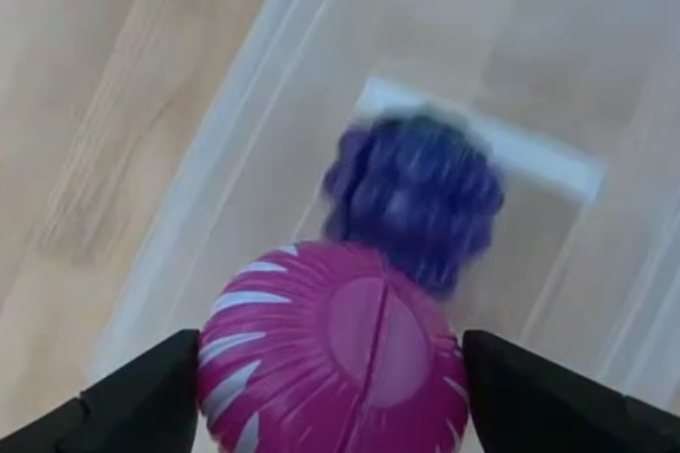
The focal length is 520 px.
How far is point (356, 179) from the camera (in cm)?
14.0
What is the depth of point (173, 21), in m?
0.21
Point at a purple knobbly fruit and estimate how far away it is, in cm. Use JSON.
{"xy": [414, 186], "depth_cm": 13.1}
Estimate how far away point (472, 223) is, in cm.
13.6
